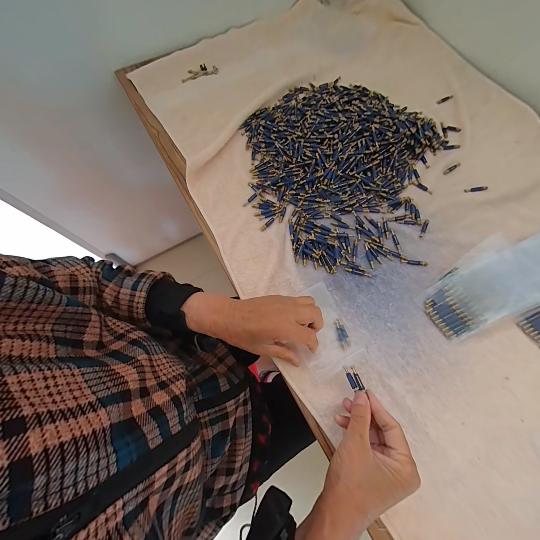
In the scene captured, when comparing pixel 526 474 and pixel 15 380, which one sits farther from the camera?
pixel 526 474

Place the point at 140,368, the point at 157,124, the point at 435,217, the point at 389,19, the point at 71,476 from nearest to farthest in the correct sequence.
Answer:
the point at 71,476 < the point at 140,368 < the point at 435,217 < the point at 157,124 < the point at 389,19

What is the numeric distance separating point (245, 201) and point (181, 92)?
0.322m

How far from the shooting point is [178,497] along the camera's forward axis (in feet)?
0.722

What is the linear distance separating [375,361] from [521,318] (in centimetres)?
21.7

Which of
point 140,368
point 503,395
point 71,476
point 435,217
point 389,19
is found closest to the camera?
point 71,476

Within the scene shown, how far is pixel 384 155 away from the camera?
16.57 inches

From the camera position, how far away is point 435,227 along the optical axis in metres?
0.388

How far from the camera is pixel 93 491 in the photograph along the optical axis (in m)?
0.142

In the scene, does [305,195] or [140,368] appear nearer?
[140,368]

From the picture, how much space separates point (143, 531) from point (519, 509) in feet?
1.270

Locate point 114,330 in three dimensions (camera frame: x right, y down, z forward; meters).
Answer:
(-0.180, 0.070, 0.274)

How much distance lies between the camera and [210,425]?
331 millimetres

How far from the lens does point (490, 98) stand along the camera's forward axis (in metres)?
0.500

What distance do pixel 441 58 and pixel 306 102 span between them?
1.190 feet

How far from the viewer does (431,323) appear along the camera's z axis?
0.335m

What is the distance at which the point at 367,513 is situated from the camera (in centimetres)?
20.7

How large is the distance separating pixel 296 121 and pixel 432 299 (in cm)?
39.1

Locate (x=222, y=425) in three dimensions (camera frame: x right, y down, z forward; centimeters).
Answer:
(-6.8, 22.4, 34.1)

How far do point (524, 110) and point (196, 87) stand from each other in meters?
0.690

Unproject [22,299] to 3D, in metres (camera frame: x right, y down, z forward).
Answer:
(-0.190, 0.023, 0.182)

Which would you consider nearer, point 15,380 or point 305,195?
point 15,380

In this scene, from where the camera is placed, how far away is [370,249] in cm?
37.1
